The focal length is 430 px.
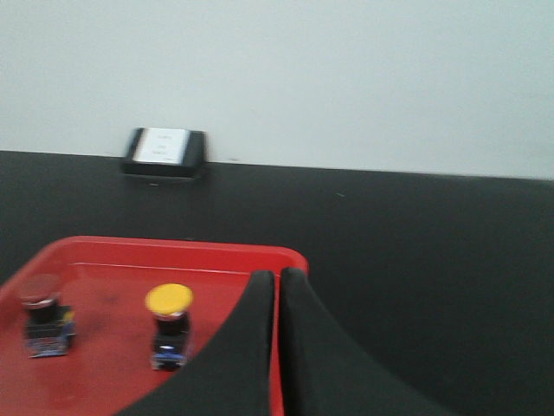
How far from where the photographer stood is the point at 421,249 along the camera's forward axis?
615 mm

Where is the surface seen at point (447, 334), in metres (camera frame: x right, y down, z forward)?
(0.186, 0.151, 0.463)

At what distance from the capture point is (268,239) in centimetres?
63.2

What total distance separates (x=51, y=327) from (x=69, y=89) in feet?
2.04

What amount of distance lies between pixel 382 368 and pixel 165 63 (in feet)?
2.80

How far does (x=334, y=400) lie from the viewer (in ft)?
0.20

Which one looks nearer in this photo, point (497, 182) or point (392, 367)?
point (392, 367)

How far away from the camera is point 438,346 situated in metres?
0.45

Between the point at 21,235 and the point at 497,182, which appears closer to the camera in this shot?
the point at 21,235

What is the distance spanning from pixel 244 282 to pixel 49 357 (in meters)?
0.22

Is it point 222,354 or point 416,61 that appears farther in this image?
point 416,61

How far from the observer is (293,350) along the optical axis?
8.5 centimetres

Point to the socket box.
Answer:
(163, 150)

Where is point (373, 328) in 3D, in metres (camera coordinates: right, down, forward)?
(0.108, 0.148, 0.470)

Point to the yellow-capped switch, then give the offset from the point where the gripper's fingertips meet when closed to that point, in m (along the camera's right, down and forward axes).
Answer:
[168, 324], offset (-0.098, 0.090, 0.273)

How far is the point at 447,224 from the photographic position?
68.1cm

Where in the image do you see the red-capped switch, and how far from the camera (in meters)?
[42, 317], 0.408 meters

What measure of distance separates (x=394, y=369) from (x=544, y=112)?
0.63m

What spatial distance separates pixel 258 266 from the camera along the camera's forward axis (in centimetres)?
54.7

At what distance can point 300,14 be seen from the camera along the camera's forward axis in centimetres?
77.3
